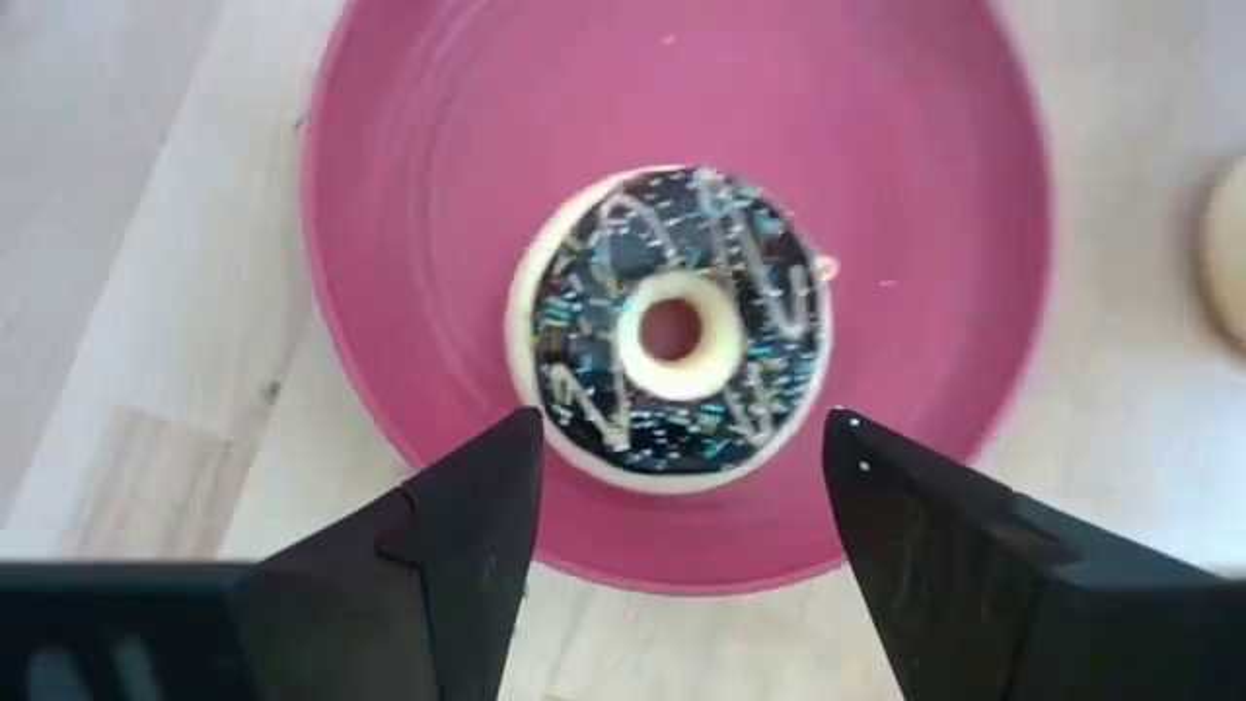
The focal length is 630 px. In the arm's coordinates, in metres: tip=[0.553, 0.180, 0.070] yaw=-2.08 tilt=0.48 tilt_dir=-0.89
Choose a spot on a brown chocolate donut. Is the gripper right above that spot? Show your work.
Brown chocolate donut: pixel (672, 332)
Where the gripper would land: (633, 439)
Error right in the picture: about 0.012 m
Error up in the picture: about 0.026 m
Picture right, in the arm's axes = (cos(yaw), sin(yaw)) = (cos(-2.08), sin(-2.08)) = (-0.487, -0.873)
Picture up, in the arm's axes = (-sin(yaw), cos(yaw)) = (0.873, -0.487)
Move = error right * picture right + error up * picture up = 0.012 * (-0.487, -0.873) + 0.026 * (0.873, -0.487) = (0.017, -0.023) m
Goal = tip + move = (0.553, 0.180) + (0.017, -0.023) = (0.570, 0.157) m
Length of the move = sqrt(0.017^2 + (-0.023)^2) = 0.029 m
Lined up (within 0.02 m)? 0.029 >= 0.02, so no
